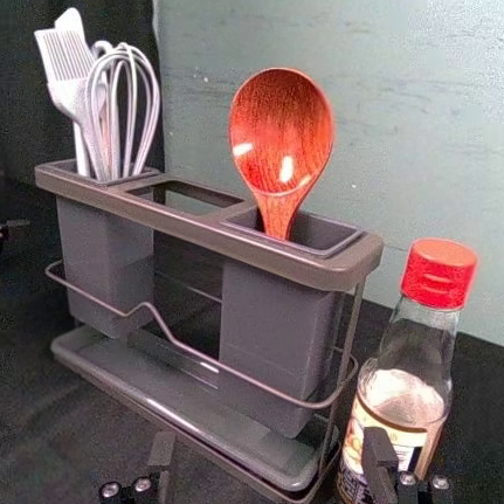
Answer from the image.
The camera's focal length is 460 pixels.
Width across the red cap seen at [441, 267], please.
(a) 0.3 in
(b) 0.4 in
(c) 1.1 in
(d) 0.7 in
(c) 1.1 in
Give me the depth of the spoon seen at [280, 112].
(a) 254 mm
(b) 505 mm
(a) 254 mm
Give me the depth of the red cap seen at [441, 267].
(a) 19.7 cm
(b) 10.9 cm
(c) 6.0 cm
(a) 19.7 cm
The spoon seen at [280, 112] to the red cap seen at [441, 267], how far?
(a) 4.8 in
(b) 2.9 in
(a) 4.8 in
